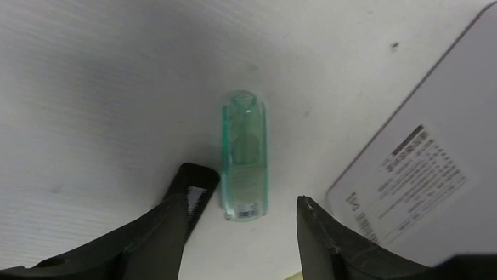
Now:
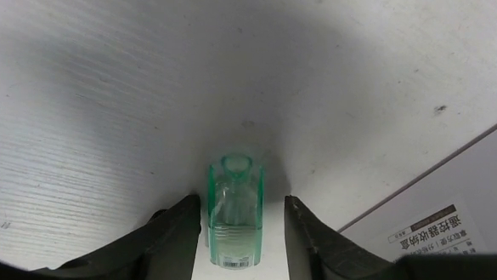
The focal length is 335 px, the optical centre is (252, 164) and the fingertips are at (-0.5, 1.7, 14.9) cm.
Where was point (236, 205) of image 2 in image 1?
[246, 140]
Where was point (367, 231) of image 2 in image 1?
[360, 170]
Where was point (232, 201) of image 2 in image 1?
[243, 136]
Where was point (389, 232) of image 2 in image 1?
[377, 164]
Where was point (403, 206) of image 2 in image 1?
[384, 140]
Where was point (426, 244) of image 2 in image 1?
[406, 161]
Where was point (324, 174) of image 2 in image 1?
[317, 116]
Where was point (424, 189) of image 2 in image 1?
[398, 122]
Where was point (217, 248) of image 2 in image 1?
[231, 195]
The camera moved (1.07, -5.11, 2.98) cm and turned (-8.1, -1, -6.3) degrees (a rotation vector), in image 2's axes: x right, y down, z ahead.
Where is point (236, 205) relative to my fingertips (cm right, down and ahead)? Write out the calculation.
Match in image 1: (246, 140)
Lens distortion: small
Without the rotation = (246, 140) rotated by (8.1, 1, 6.3) degrees = (257, 91)
Disparity in y = 91 - 205 = -114 px
Pixels from centre = 91 - 164 = -73 px
Depth = (focal length * move down - pixels from centre * move ahead) / disparity = (335 * (-5.11) - (-73) * 2.98) / (-114) = (-1711.85 - (-217.54)) / (-114) = -1494.31 / (-114) = 13.1 cm
Right of the camera = (x - centre x) * depth / focal length = (236 - 252) * 13.1 / 335 = -0.6 cm
Down from the camera = (y - centre y) * depth / focal length = (205 - 164) * 13.1 / 335 = 1.6 cm
From the fingertips = (right, down, depth) - fingertips = (-0.6, 1.6, 13.1) - (-0.5, 1.7, 14.9) = (-0.1, -0.1, -1.8) cm
Between the fingers? maybe
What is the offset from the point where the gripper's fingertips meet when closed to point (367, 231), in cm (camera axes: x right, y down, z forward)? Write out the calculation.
Match in image 1: (360, 170)
Lens distortion: small
Without the rotation = (360, 170) rotated by (8.1, 1, 6.3) degrees = (368, 135)
Disparity in y = 135 - 231 = -96 px
Pixels from centre = 135 - 164 = -29 px
Depth = (focal length * move down - pixels from centre * move ahead) / disparity = (335 * (-5.11) - (-29) * 2.98) / (-96) = (-1711.85 - (-86.42)) / (-96) = -1625.43 / (-96) = 16.9 cm
Right of the camera = (x - centre x) * depth / focal length = (367 - 252) * 16.9 / 335 = 5.8 cm
Down from the camera = (y - centre y) * depth / focal length = (231 - 164) * 16.9 / 335 = 3.4 cm
From the fingertips = (right, down, depth) - fingertips = (5.8, 3.4, 16.9) - (-0.5, 1.7, 14.9) = (6.3, 1.7, 2.0) cm
Between the fingers? no
